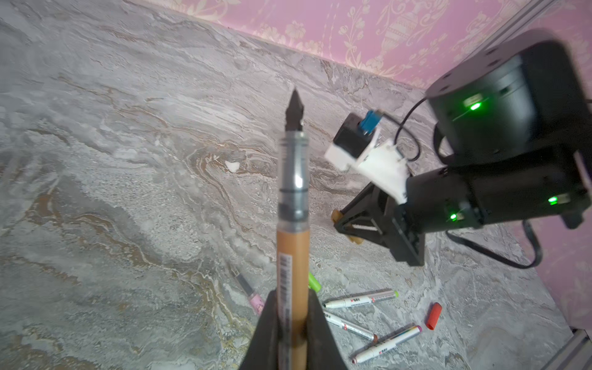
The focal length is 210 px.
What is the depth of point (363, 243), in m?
0.346
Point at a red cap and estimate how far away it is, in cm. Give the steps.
Position in the image: (433, 315)
Edges: (429, 328), (438, 303)
Size in the image = √((438 − 429)² + (328 − 303)²) = 27 px
Physical size ≈ 4.3 cm
Distance = focal length × physical size / size in the image = 210 × 4.3 / 27 = 33.4 cm
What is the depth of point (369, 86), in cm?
58.6
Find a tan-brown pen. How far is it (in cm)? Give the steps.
Position in the image: (293, 256)
Edges: (277, 229), (309, 229)
Size in the image = 309 − 277 = 32 px
Physical size ≈ 1.1 cm
Distance = focal length × physical size / size in the image = 210 × 1.1 / 32 = 7.2 cm
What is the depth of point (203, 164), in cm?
29.4
